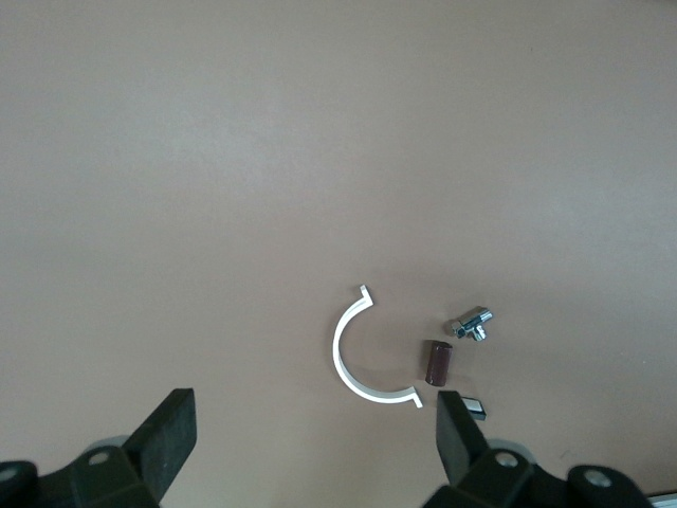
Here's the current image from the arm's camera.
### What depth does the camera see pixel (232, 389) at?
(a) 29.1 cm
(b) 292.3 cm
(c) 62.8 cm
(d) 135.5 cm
c

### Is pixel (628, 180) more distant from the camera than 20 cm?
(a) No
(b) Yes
b

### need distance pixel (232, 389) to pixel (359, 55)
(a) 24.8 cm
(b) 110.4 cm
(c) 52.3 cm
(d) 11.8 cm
c

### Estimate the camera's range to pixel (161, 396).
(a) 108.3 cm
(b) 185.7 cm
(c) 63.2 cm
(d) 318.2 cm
c

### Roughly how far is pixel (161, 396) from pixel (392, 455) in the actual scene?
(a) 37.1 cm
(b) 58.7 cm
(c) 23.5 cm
a

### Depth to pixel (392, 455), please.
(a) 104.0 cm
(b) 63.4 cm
b

